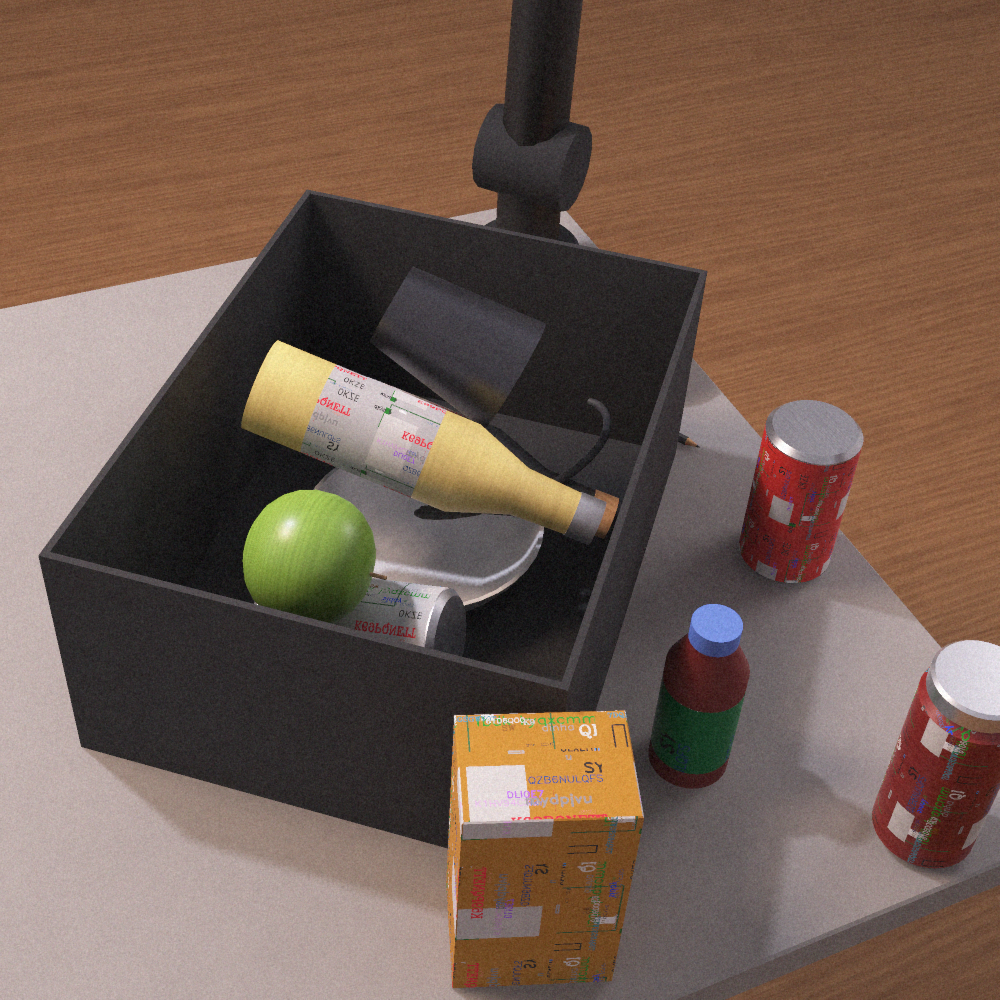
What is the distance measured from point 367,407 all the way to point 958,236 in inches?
81.62

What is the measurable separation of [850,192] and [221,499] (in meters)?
2.041

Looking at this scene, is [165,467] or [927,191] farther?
[927,191]

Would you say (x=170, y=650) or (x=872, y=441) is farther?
(x=872, y=441)

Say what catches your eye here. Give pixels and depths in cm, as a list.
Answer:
- cup (457, 343): 97.4 cm
- can (799, 490): 101.6 cm

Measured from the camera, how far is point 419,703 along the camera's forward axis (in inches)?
32.32

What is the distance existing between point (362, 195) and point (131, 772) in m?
1.948

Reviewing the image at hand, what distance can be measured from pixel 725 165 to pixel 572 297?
188.5cm

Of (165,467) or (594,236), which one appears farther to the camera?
(594,236)

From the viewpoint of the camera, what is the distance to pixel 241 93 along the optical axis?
2.992 metres

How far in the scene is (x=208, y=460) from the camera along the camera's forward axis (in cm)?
103.4

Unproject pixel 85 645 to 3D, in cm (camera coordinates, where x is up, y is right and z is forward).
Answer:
(-8.4, -23.9, 87.3)

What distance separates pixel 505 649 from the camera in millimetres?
1019

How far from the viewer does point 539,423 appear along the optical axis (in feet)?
3.910

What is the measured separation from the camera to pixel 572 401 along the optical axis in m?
1.169

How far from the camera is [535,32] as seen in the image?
1.166m

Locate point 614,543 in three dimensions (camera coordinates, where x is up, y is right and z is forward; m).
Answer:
(-0.025, 0.065, 0.860)

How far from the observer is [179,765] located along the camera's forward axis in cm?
92.8
